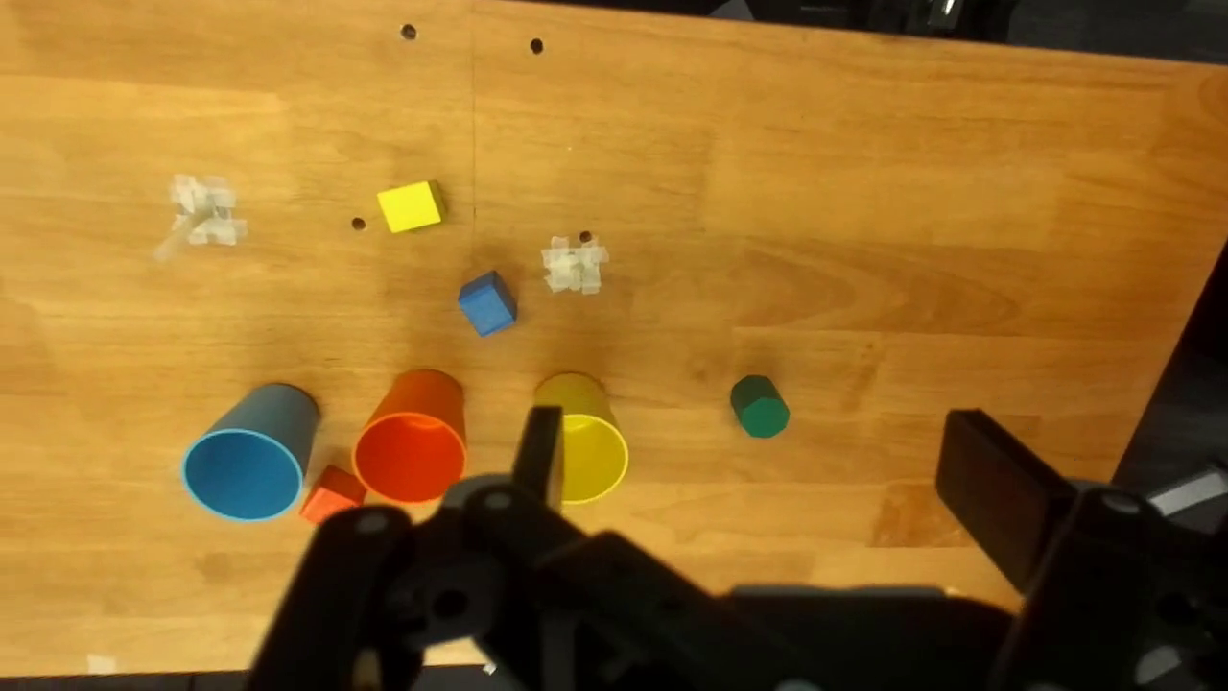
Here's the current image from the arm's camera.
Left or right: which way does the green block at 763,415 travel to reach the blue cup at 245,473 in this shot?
Left

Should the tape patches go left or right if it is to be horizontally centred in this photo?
Right

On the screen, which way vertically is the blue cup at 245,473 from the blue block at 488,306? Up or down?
Down

